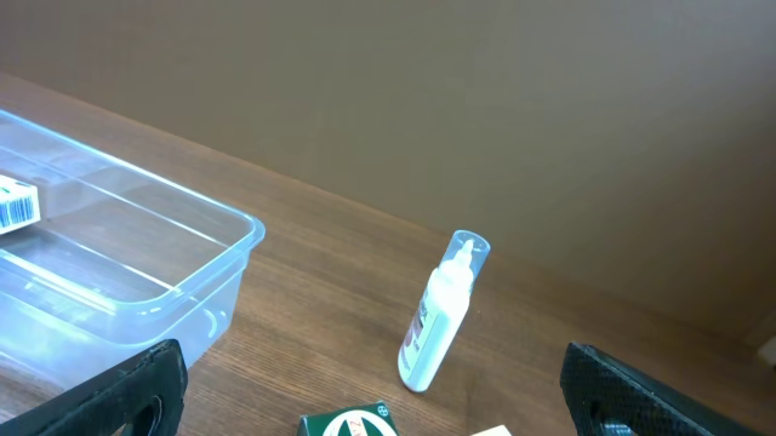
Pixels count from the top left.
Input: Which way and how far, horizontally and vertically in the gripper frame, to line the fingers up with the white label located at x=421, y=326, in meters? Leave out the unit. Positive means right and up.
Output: +0.028, -0.141
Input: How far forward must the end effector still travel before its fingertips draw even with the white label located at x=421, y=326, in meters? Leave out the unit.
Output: 0.180
